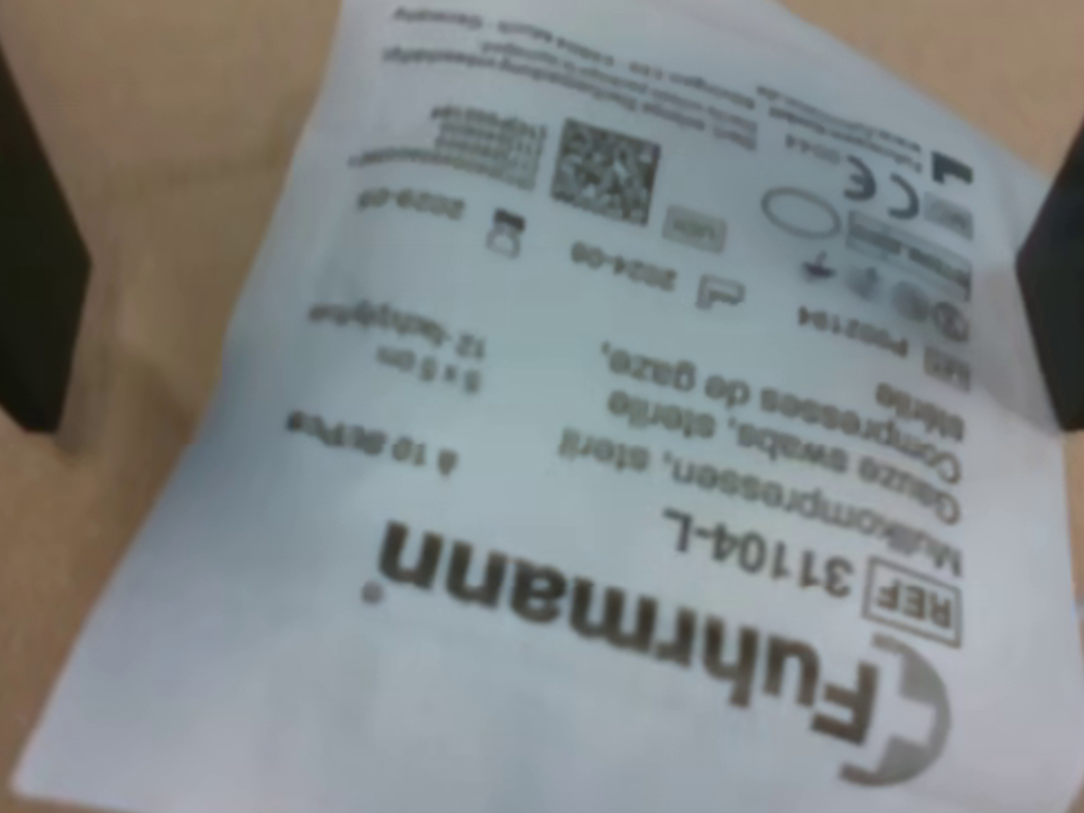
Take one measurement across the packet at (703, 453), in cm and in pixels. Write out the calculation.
True size ≈ 6.7 cm
Endpoints: (227, 336), (1066, 542)
Apparent size = √((1066 - 227)² + (542 - 336)²) = 864 px
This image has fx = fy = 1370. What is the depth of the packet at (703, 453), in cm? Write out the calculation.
Depth = focal length × true size / apparent size = 1370 × 6.7 / 864 = 10.6 cm
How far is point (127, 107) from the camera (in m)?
0.142
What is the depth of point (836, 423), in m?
0.102
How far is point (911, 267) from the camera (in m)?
0.114
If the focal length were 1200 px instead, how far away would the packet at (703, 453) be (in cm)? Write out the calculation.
Depth = focal length × true size / apparent size = 1200 × 6.7 / 864 = 9.3 cm
